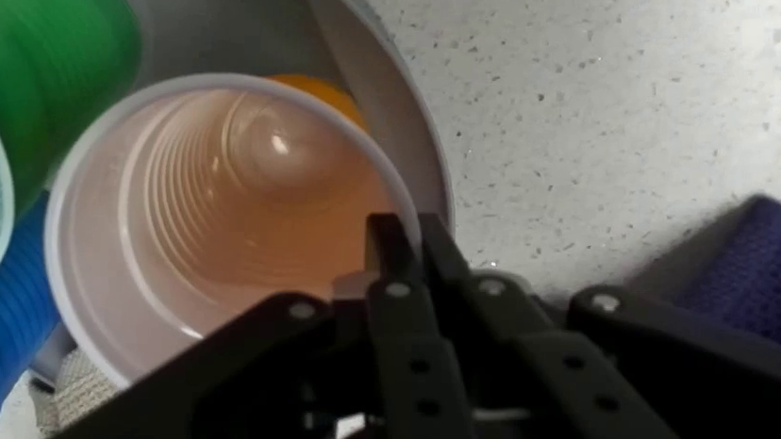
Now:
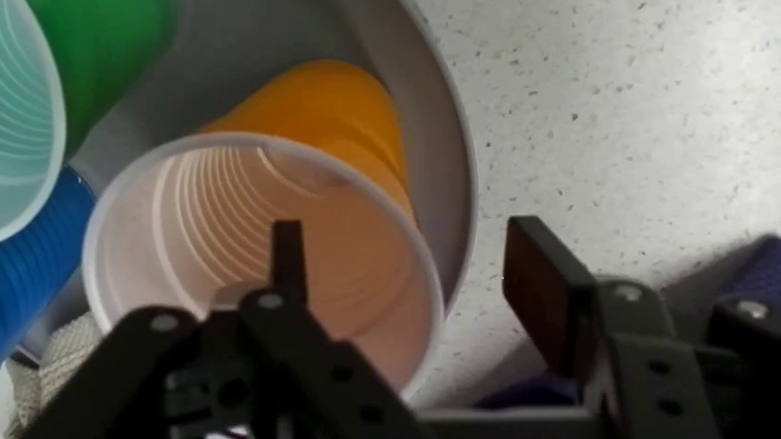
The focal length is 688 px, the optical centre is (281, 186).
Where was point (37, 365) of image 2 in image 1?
[53, 390]
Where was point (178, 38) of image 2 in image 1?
[141, 62]
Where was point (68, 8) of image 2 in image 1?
[1, 60]
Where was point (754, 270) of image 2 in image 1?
[743, 234]
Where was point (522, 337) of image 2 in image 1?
hidden
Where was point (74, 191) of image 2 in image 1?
hidden
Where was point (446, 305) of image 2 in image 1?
hidden
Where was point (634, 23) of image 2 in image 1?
out of view
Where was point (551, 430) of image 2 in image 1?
on the gripper
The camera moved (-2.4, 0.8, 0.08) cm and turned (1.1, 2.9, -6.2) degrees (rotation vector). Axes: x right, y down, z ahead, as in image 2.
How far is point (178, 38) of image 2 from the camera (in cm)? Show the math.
Match in image 1: (141, 62)
Lens distortion: small
With the camera's turn undone = (141, 62) rotated by (-1.1, -2.9, 6.2) degrees = (119, 58)
Shift in x = 119 - 178 = -59 px
Pixels from centre = 119 - 281 = -162 px
Depth = (focal length * move right - pixels from centre * move ahead) / shift = (688 * (-2.4) - (-162) * 0.08) / (-59) = (-1651.2 - (-12.96)) / (-59) = -1638.24 / (-59) = 27.8 cm
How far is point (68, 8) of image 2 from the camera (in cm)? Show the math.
Match in image 1: (1, 60)
Lens distortion: small
With the camera's turn undone = (1, 60) rotated by (-1.1, -2.9, 6.2) degrees = (-24, 39)
Shift in x = -24 - 68 = -92 px
Pixels from centre = -24 - 281 = -305 px
Depth = (focal length * move right - pixels from centre * move ahead) / shift = (688 * (-2.4) - (-305) * 0.08) / (-92) = (-1651.2 - (-24.4)) / (-92) = -1626.8 / (-92) = 17.7 cm
